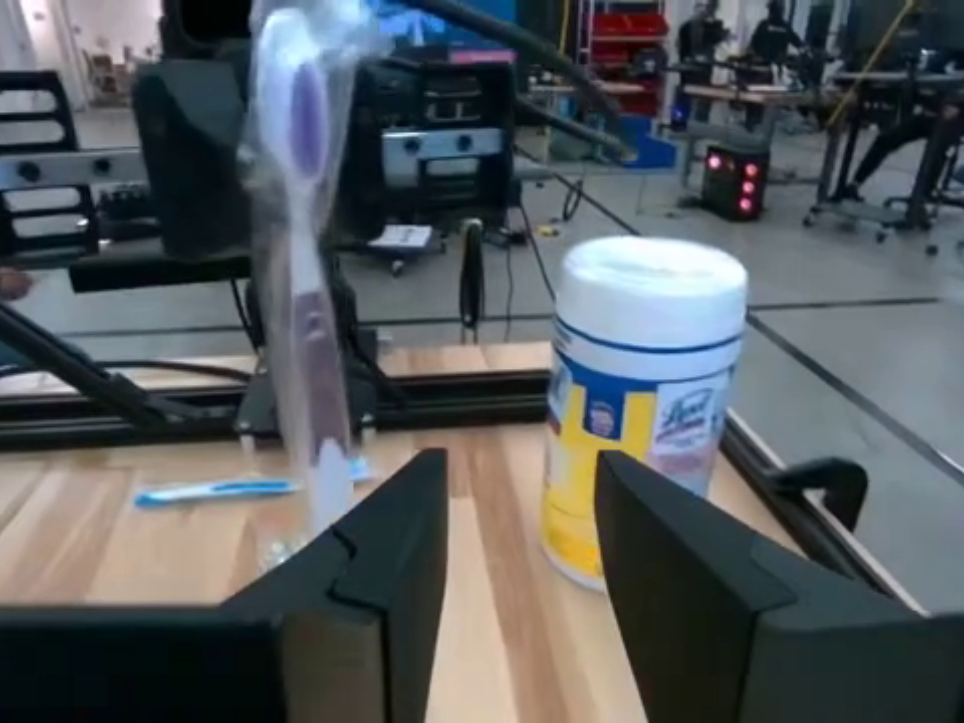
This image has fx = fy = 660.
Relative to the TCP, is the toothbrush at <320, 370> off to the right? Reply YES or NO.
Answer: NO
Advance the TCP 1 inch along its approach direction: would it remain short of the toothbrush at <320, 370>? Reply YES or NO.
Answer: YES
